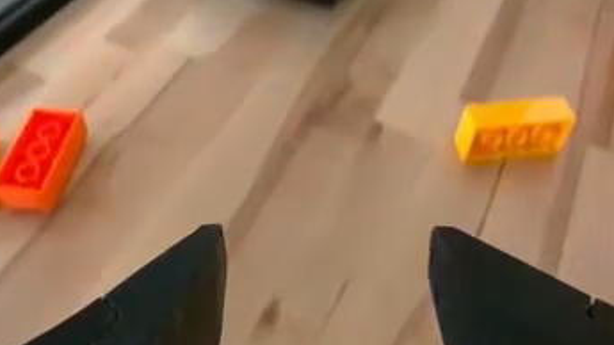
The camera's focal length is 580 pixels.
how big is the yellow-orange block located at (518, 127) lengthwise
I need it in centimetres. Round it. about 7 centimeters
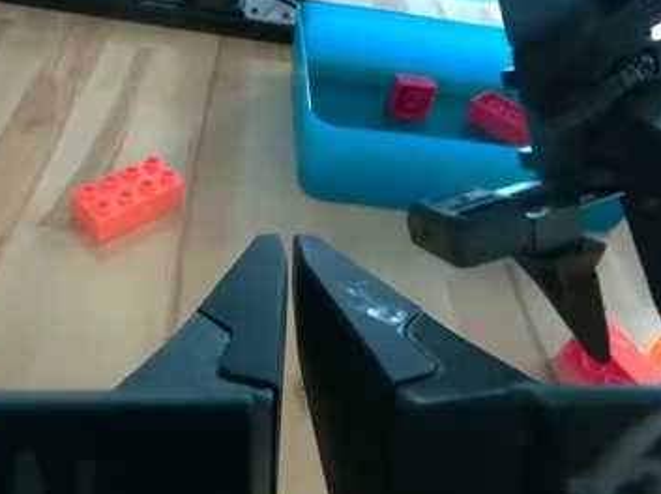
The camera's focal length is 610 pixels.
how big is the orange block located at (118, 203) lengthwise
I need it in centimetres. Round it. about 7 centimeters
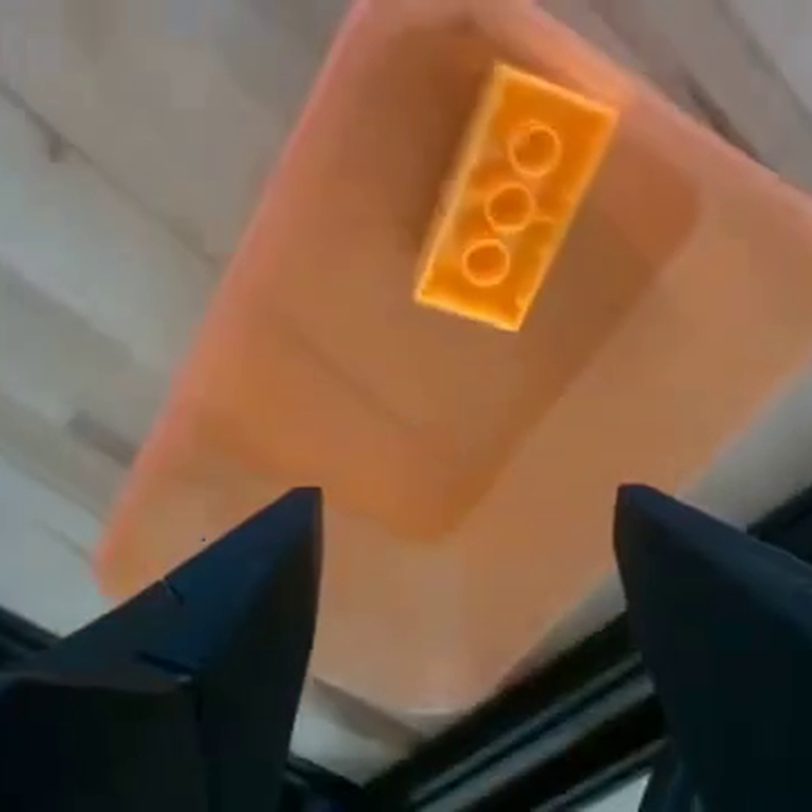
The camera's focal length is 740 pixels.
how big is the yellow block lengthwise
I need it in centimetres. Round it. about 6 centimeters
